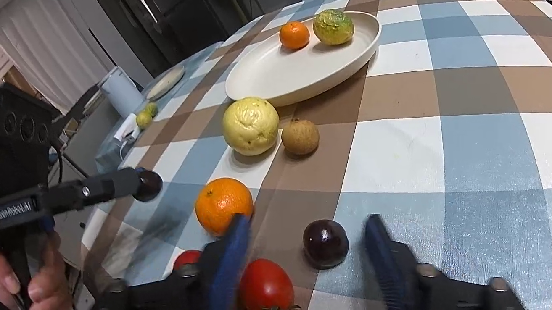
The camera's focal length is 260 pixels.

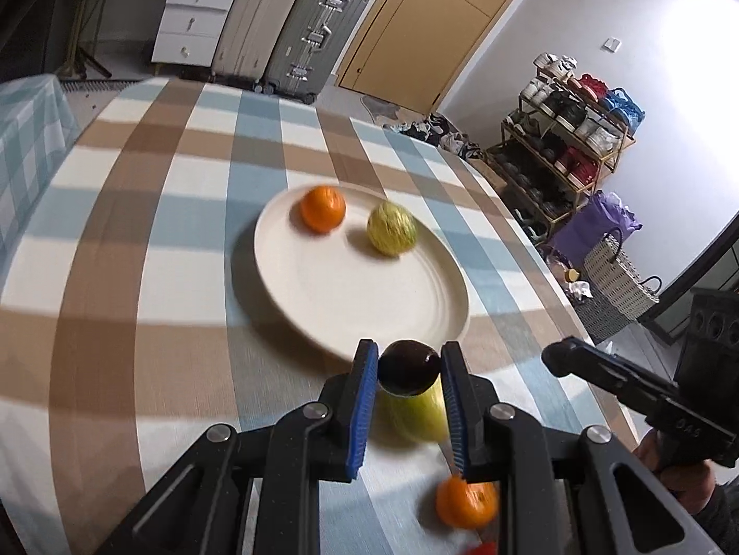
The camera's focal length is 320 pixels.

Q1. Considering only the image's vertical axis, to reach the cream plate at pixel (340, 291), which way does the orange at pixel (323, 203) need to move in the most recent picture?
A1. down

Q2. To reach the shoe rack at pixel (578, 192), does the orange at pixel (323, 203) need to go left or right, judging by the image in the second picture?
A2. right

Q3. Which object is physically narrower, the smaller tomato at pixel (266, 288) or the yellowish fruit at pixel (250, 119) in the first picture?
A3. the smaller tomato

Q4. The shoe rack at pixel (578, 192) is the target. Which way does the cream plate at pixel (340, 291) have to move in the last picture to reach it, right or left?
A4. right

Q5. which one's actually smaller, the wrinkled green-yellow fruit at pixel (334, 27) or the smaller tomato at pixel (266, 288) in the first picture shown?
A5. the smaller tomato

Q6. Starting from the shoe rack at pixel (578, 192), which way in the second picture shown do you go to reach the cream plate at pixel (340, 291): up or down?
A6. down

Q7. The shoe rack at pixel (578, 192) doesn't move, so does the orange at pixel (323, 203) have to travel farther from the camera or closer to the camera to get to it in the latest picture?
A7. farther

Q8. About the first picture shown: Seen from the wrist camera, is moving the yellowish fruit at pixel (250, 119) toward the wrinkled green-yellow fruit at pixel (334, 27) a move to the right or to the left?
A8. right

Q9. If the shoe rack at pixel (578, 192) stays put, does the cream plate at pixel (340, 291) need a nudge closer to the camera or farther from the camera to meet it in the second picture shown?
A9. farther

